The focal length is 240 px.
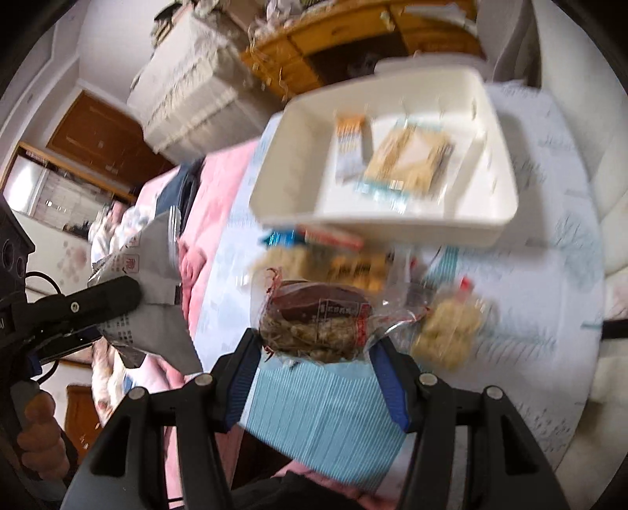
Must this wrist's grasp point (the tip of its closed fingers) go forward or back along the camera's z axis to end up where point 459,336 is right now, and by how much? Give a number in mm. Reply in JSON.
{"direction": "forward", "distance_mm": 75}

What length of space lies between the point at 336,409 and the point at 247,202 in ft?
1.370

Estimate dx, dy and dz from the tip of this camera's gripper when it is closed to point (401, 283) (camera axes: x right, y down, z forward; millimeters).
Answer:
(91, -23, 115)

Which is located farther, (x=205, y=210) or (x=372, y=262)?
(x=205, y=210)

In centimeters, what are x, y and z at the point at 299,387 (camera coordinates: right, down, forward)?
(-2.2, 16.4, 30.9)

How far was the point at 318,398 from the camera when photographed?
290 mm

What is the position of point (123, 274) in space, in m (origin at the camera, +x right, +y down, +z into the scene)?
(-0.109, 0.002, 0.104)

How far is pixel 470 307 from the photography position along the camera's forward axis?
21.2cm

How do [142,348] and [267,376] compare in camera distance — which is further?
[267,376]

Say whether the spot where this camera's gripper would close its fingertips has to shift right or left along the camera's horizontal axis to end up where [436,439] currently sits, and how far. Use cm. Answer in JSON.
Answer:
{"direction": "right", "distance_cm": 3.3}

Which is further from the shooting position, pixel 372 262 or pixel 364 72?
pixel 364 72

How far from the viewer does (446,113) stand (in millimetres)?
278

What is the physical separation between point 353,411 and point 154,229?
0.285 meters

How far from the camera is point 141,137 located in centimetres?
228.1

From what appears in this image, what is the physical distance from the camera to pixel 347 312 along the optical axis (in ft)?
0.338

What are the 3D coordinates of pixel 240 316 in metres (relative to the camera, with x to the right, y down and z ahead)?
(-0.132, 0.080, 0.403)

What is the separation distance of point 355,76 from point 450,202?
1390 mm

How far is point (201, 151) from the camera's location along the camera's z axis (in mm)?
1770

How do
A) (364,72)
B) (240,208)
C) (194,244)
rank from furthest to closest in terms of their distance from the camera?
(364,72)
(194,244)
(240,208)

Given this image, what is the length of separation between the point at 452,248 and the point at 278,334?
232 mm

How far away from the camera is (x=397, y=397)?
0.250 ft

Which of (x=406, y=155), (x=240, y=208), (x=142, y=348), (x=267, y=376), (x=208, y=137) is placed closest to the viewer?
(x=142, y=348)

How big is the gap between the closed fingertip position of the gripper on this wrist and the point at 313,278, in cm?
16.3

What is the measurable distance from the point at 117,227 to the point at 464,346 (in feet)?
5.323

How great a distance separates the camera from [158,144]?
176.8 centimetres

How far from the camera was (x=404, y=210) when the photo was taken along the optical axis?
28.8cm

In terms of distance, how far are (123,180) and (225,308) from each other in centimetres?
332.4
